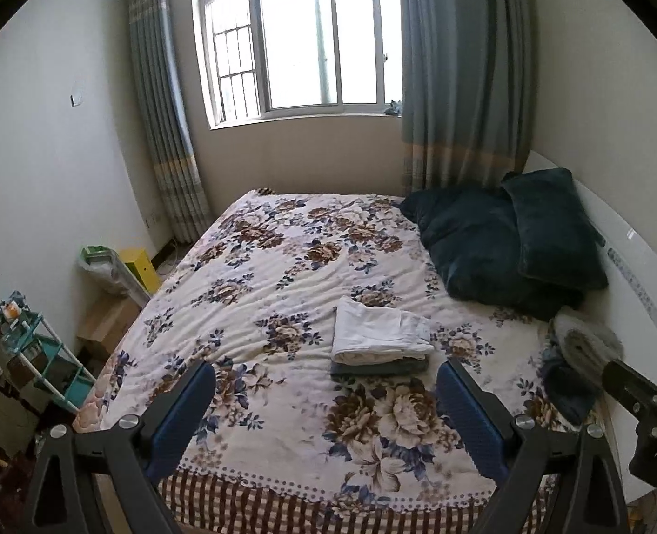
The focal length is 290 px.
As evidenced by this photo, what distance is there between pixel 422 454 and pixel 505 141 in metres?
1.77

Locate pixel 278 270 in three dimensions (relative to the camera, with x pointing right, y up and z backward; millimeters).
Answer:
(-211, -14, -1198)

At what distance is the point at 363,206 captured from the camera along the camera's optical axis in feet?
5.29

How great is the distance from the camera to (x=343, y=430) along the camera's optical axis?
652mm

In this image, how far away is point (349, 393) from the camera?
74.2cm

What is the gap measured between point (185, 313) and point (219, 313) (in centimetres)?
15.8

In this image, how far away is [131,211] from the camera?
1846mm

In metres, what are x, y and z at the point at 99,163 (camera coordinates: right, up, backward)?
(-1.587, 0.750, -1.425)

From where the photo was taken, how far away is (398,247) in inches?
50.70

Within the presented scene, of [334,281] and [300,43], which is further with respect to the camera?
[300,43]

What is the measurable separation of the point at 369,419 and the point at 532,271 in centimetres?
76.3

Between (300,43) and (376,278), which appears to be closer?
(376,278)

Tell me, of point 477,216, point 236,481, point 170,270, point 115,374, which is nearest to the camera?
point 236,481

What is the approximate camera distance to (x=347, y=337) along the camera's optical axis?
2.633ft

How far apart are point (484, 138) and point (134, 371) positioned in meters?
2.18

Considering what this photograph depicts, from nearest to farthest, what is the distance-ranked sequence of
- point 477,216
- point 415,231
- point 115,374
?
1. point 115,374
2. point 477,216
3. point 415,231

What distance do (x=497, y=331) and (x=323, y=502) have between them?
78.5cm

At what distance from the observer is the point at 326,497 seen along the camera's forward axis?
0.51 metres

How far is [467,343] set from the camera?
85.0cm

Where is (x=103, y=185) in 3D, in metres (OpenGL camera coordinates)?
(-1.588, 0.602, -1.511)

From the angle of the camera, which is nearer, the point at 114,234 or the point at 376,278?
the point at 376,278

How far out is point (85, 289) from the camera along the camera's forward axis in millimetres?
1405

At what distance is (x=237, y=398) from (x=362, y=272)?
0.68 meters
